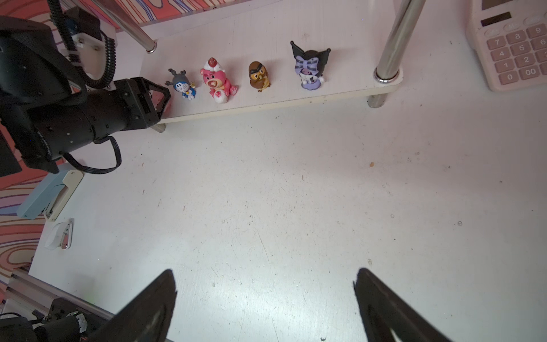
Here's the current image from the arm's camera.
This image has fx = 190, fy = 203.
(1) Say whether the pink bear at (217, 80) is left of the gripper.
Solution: Yes
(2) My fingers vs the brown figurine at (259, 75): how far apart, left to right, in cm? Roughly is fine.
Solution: left by 1
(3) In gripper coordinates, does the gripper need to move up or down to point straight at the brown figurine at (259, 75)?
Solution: up
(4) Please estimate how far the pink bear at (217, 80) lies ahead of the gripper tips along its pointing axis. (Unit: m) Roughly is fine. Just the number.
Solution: 0.28
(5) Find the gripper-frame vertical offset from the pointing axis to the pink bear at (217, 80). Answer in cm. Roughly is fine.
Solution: up by 7
